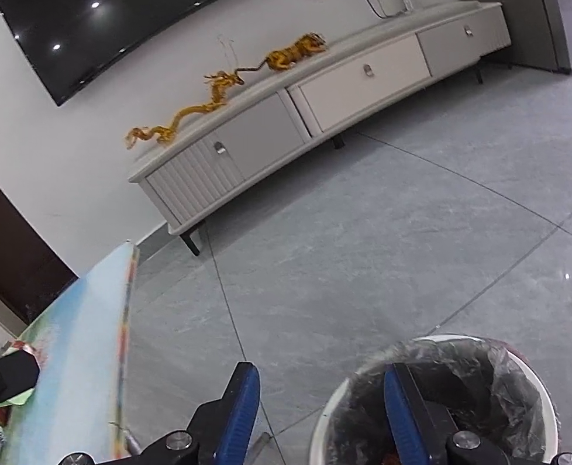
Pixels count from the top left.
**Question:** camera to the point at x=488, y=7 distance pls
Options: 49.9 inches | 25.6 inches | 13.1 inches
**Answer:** 49.9 inches

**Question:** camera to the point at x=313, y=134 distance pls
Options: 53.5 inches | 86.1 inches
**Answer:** 53.5 inches

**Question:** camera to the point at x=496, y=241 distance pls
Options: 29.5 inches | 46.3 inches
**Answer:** 29.5 inches

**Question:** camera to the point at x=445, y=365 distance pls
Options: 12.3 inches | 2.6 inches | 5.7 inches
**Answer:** 12.3 inches

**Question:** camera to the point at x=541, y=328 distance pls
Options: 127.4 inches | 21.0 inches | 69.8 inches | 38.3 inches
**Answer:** 21.0 inches

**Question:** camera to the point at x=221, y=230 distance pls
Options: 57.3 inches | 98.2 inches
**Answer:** 57.3 inches

